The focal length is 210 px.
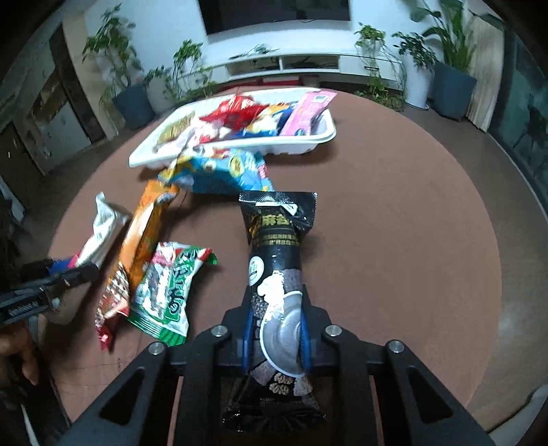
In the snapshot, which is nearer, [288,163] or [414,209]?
[414,209]

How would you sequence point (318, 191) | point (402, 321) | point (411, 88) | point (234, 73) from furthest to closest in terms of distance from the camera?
point (234, 73)
point (411, 88)
point (318, 191)
point (402, 321)

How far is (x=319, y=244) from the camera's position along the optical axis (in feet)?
0.55

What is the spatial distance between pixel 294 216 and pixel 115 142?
312.3cm

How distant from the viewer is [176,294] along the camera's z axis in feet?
0.47

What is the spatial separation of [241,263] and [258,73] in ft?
7.06

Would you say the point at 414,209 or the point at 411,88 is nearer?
the point at 414,209

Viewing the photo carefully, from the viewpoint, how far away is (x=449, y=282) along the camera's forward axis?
0.13m

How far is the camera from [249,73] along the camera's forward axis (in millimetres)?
1607

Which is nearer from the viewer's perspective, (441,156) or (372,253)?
(372,253)

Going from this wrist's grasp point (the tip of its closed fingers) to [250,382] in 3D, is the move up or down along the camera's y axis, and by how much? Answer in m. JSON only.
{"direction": "down", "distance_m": 0.021}

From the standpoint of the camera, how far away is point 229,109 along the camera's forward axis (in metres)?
0.24

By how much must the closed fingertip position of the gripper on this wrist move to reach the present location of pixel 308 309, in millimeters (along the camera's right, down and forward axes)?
(14, -4, -38)

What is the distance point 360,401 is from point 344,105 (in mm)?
427

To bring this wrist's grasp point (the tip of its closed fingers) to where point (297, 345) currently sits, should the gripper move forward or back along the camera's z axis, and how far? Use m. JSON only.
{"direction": "back", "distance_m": 0.050}

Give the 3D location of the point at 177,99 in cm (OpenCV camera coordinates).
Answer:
(-108.1, -155.6, 179.9)

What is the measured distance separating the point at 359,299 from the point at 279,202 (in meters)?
0.09

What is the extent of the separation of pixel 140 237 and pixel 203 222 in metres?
0.07

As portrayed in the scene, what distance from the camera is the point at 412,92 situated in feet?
4.24

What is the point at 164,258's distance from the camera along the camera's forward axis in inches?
6.32

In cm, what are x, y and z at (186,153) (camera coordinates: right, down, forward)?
(-7.8, -7.5, 16.5)

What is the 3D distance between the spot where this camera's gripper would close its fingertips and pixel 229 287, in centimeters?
4.5

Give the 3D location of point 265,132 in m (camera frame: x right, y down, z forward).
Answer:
(-0.010, -0.127, 0.231)

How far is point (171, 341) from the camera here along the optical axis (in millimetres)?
130

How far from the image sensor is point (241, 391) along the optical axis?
0.07 m

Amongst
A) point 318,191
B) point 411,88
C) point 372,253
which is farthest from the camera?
point 411,88

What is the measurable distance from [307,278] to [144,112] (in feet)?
9.35
